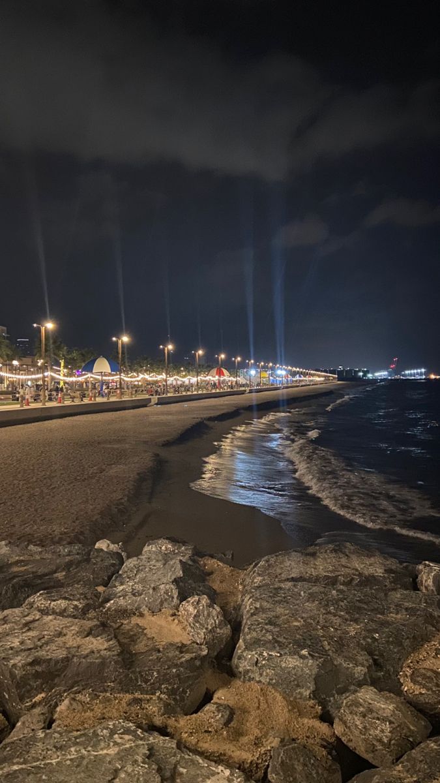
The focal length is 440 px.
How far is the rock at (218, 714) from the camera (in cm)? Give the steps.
Edges: (197, 714), (234, 714)
Physical span ≈ 28.5 cm
Apparent span = 234 − 197 = 37 px
Distance = focal length × physical span ÷ apparent span = 440 × 28.5 ÷ 37 = 338.9 cm
